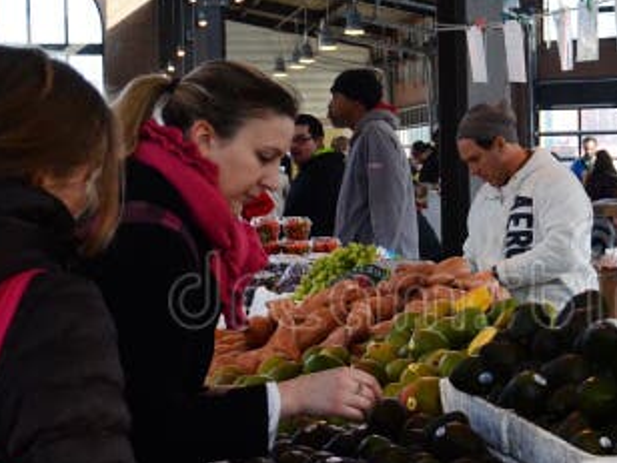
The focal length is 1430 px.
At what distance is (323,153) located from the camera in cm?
990

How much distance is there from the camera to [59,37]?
1491 inches

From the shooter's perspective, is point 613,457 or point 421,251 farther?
point 421,251

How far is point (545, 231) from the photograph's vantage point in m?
5.89

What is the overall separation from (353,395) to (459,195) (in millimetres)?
6082

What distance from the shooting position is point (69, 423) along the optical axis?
1.79 m

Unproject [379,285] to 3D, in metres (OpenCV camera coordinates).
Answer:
(0.27, 0.20, 5.38)

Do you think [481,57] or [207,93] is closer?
[207,93]

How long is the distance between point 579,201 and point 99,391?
429 centimetres

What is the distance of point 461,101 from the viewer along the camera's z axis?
8322mm

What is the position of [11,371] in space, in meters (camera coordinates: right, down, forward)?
(-0.36, 0.17, 1.78)

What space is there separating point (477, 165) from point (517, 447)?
3.32 metres

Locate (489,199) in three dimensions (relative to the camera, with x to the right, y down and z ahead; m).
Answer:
(0.81, -0.14, 6.34)

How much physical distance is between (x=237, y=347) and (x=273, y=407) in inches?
111

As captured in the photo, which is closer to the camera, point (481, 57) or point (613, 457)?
point (613, 457)

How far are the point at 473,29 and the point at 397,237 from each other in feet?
4.05

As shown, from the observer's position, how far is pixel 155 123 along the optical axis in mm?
2531

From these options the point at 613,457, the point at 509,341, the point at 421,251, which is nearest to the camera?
the point at 613,457

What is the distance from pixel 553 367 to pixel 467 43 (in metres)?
5.21

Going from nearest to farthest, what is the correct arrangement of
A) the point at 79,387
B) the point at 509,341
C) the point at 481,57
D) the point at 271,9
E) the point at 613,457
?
the point at 79,387
the point at 613,457
the point at 509,341
the point at 481,57
the point at 271,9

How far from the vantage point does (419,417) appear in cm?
318

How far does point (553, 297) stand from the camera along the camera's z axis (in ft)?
19.3

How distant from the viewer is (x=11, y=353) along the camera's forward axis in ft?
5.86
